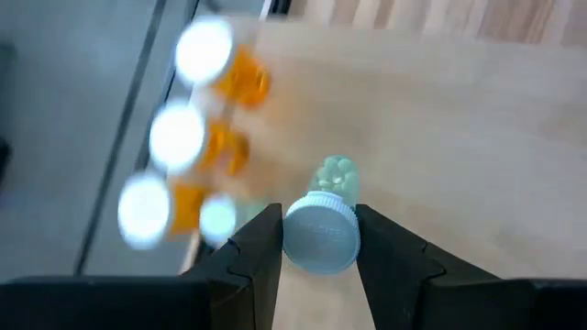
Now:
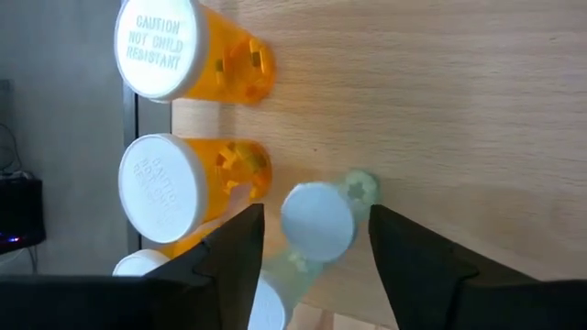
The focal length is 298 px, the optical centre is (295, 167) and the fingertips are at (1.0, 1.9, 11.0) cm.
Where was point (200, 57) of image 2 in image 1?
[227, 67]
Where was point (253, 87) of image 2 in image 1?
[251, 98]
